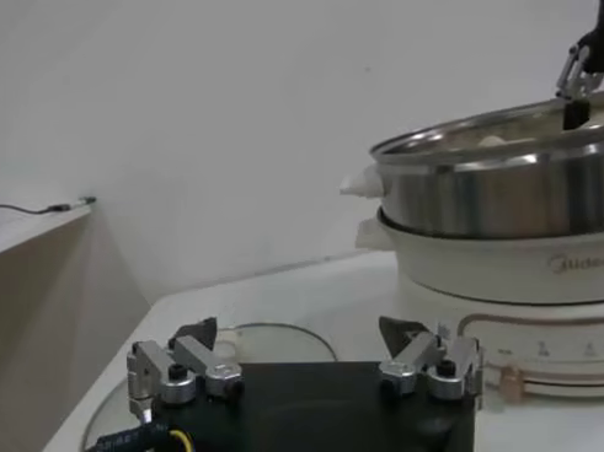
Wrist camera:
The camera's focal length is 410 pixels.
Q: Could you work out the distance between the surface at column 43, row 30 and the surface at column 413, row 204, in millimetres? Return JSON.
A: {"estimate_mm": 705}
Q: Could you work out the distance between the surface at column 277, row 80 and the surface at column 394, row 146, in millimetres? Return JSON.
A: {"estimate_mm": 304}
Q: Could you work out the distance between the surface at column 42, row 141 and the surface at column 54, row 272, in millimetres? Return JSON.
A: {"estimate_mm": 258}
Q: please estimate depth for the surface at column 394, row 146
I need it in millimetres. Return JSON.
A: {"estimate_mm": 496}
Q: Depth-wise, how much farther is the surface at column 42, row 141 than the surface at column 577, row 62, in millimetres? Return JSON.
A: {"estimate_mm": 280}
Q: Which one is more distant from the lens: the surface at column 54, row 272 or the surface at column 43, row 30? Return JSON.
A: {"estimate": "surface at column 54, row 272"}
